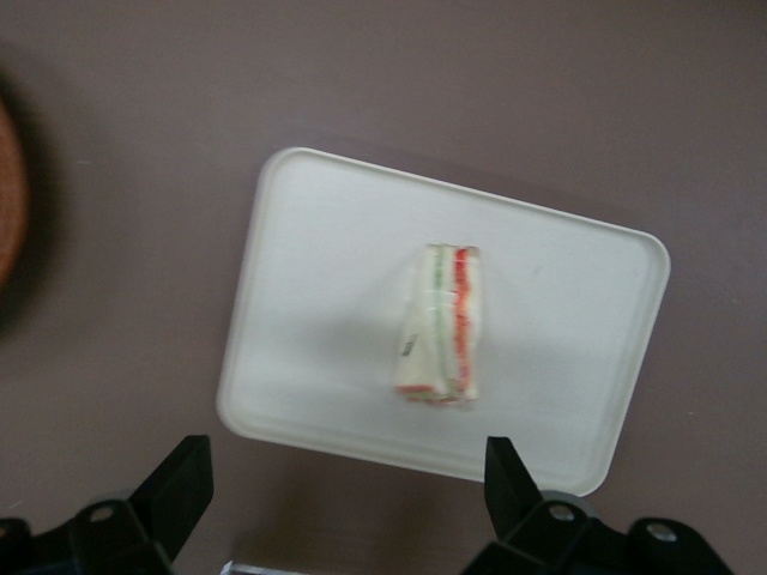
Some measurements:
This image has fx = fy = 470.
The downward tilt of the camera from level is 83 degrees.
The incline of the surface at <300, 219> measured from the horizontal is 0 degrees.
